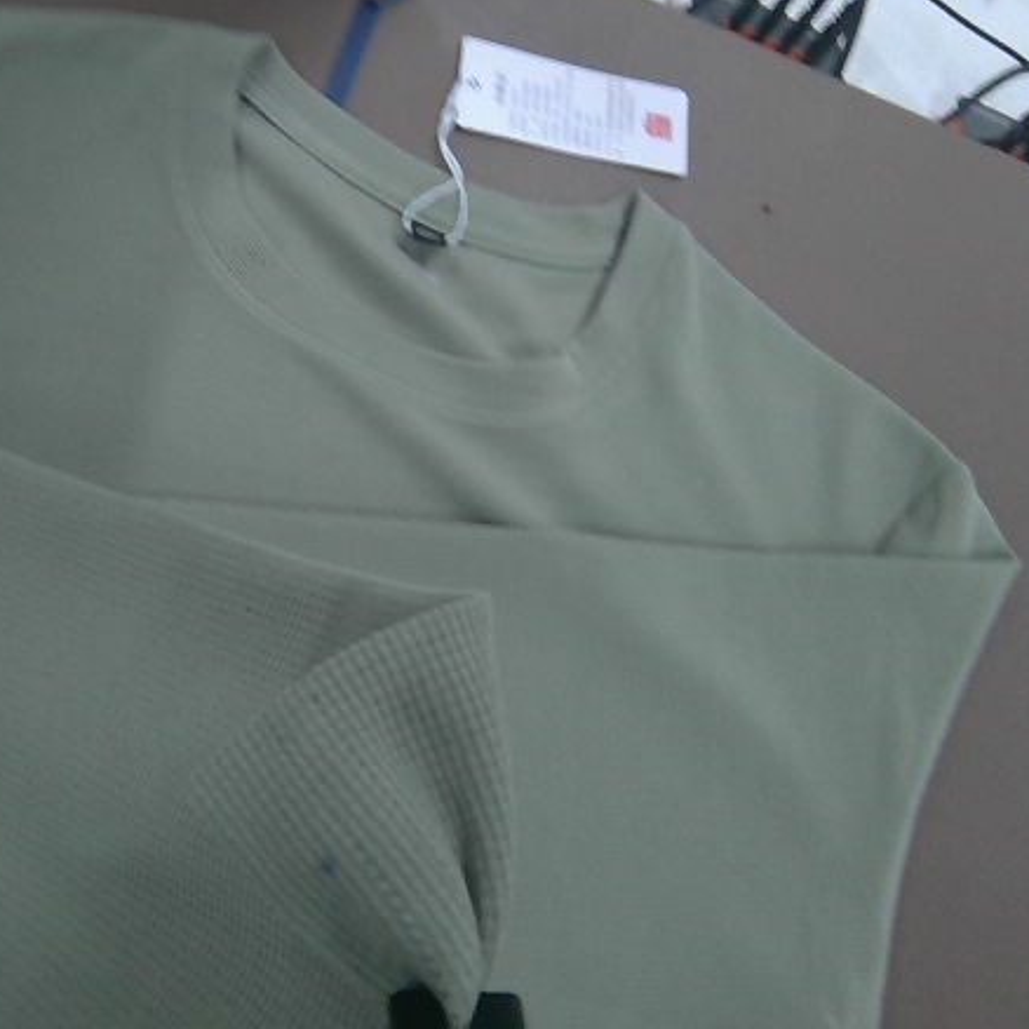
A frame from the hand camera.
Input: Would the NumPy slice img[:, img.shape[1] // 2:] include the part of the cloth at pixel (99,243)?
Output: no
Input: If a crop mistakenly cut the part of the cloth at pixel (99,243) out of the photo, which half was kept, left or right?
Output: right
